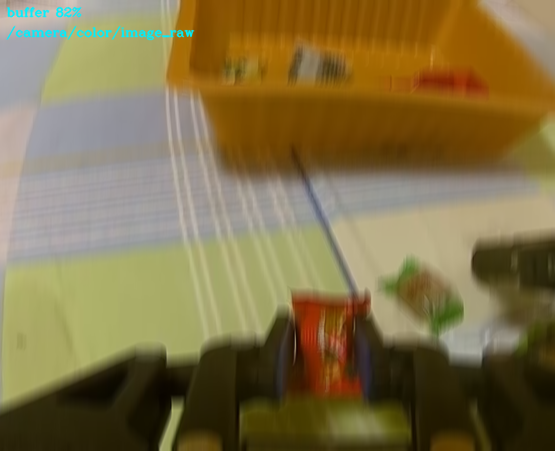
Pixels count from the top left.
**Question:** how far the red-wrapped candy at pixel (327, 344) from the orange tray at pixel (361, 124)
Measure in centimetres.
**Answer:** 15.0 centimetres.

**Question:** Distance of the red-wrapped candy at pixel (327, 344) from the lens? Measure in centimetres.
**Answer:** 14.3 centimetres.

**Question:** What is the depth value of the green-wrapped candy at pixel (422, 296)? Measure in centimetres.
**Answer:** 19.6 centimetres.

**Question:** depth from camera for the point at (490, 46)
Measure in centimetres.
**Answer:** 32.3 centimetres.

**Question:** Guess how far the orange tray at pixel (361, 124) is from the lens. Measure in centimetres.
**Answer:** 24.9 centimetres.

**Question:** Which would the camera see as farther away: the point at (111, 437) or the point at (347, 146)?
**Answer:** The point at (347, 146).

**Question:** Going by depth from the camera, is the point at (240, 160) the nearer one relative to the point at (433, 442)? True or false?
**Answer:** False.

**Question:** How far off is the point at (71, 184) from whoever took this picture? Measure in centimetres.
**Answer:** 23.8 centimetres.

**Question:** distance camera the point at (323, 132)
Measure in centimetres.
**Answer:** 25.6 centimetres.

